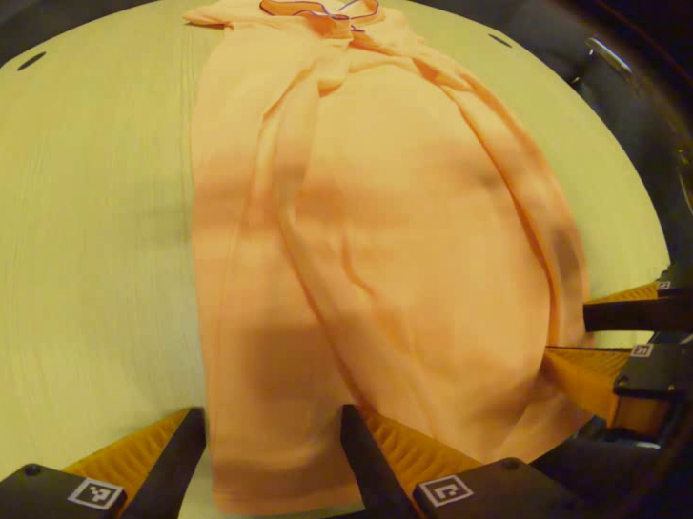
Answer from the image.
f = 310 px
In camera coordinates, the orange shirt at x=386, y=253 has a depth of 0.150 m.
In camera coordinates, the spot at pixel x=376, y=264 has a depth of 0.147 m.
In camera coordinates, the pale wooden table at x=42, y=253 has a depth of 0.096 m.
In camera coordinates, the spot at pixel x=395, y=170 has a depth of 0.158 m.
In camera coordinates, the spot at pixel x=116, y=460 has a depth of 0.060 m.
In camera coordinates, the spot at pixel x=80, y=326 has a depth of 0.099 m.
